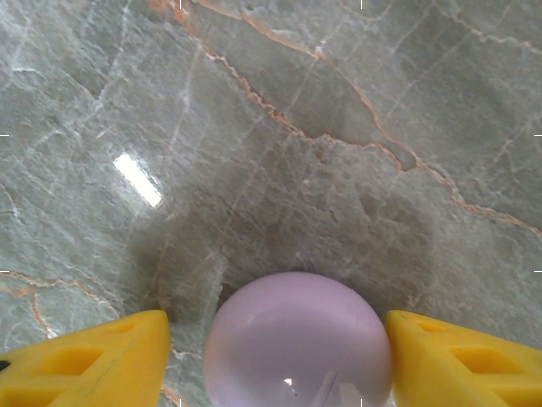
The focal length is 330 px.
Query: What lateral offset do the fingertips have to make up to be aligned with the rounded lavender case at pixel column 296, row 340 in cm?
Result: Estimate: 0.5 centimeters to the right.
